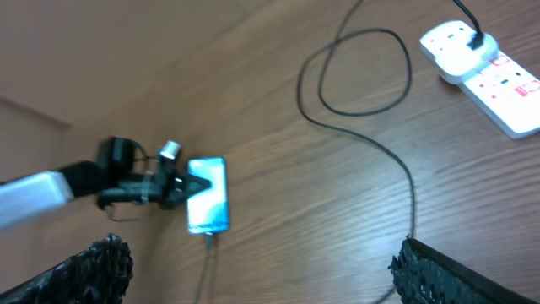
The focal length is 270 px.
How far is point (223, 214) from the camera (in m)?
0.546
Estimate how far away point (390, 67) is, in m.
0.482
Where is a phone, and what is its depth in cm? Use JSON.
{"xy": [208, 202], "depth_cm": 55.6}
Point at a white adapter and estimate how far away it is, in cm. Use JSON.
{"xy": [460, 60], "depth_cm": 37.6}
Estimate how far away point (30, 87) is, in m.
0.867
